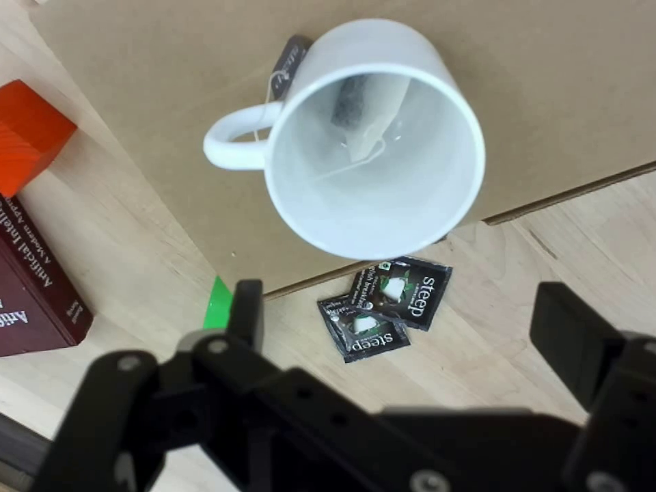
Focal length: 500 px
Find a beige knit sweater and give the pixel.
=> This image doesn't seem to have a beige knit sweater in it.
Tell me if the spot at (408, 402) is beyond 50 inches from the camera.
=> no
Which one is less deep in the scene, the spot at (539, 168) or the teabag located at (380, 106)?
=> the teabag located at (380, 106)
